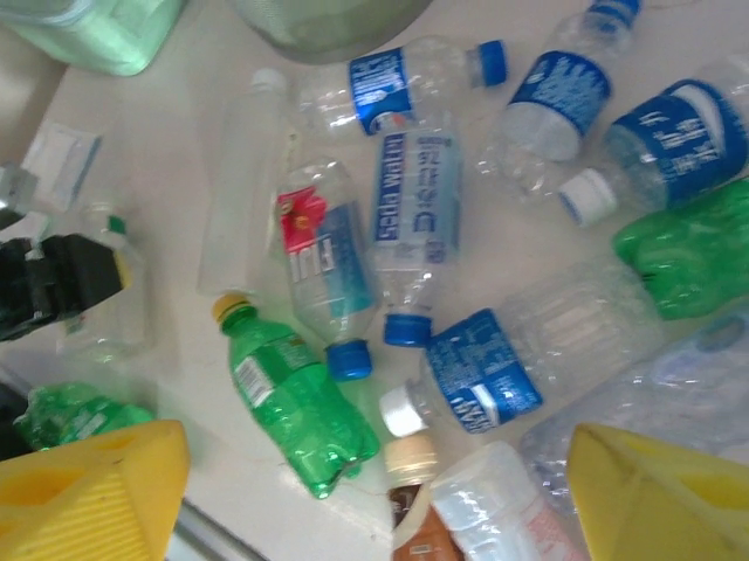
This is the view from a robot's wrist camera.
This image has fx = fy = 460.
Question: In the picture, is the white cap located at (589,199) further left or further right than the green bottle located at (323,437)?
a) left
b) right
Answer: b) right

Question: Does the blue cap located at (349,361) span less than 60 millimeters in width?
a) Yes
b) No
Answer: a) Yes

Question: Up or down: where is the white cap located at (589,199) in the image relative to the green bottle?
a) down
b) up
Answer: b) up

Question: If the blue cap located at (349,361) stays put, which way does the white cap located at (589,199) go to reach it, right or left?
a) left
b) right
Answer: a) left

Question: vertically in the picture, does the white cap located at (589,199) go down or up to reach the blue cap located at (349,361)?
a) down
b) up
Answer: a) down

